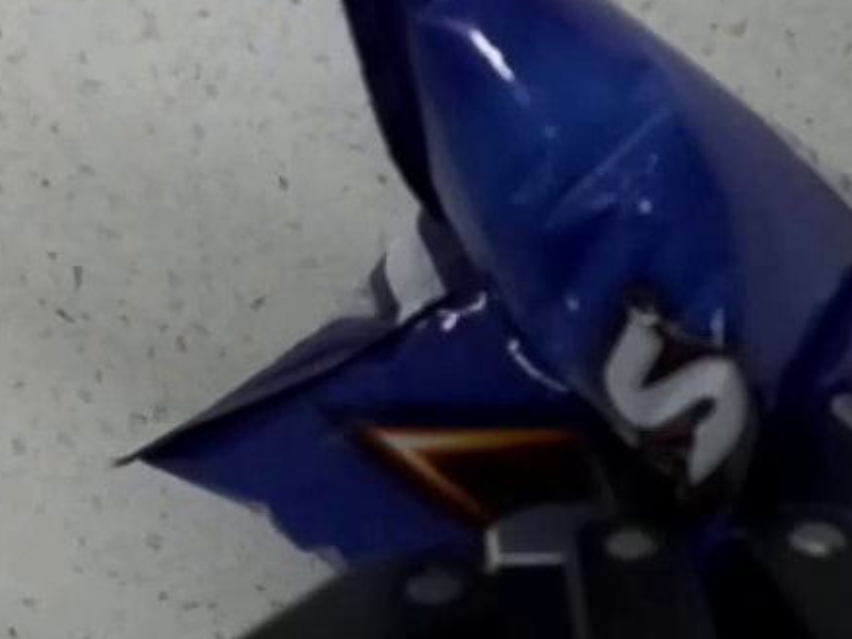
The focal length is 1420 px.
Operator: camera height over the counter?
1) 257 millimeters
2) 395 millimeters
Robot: 1) 257 millimeters
